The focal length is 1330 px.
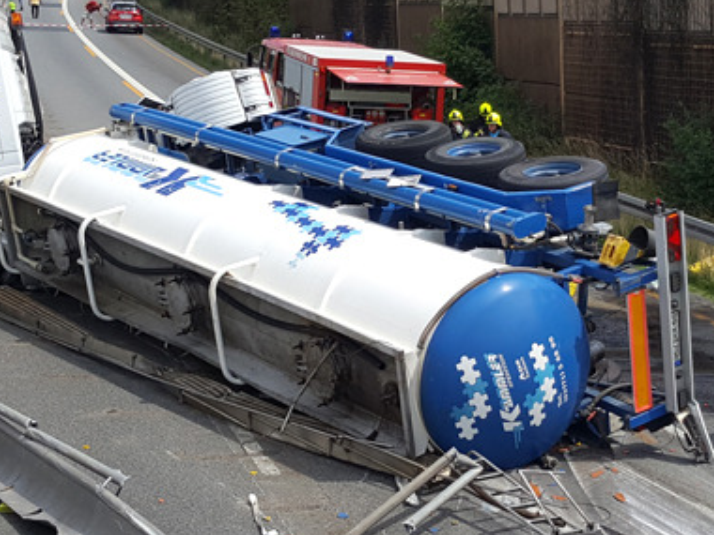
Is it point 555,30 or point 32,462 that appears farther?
point 555,30

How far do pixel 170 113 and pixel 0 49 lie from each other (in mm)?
1952

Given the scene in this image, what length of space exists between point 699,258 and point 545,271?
7.54 metres

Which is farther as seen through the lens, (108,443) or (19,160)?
(19,160)

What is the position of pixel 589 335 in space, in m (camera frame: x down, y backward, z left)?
(0.49, -9.57, -1.68)

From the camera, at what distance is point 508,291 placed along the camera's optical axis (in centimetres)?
866

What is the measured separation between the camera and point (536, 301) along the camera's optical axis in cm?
874

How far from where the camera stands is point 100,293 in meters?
12.4

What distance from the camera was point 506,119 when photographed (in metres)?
25.7

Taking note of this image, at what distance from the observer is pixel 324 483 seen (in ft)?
28.8

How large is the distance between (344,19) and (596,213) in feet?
92.3

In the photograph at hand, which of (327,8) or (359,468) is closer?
(359,468)

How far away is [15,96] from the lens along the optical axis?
47.1 ft

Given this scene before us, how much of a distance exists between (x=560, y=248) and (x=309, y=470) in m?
2.36

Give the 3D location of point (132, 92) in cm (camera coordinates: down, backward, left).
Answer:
(-423, -3272, 541)

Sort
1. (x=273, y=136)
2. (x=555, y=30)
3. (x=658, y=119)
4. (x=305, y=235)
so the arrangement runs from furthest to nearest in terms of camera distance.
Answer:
(x=555, y=30)
(x=658, y=119)
(x=273, y=136)
(x=305, y=235)

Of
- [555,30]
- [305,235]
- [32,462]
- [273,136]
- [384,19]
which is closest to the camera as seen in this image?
[32,462]

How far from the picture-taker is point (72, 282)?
13.0 m

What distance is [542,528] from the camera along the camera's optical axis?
792 cm

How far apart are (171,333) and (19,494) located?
3.16 m

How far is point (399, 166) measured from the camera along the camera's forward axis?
11182 mm

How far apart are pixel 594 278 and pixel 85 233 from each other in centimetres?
507

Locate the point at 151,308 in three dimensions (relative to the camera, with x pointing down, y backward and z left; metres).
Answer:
(0.35, -11.78, 1.77)
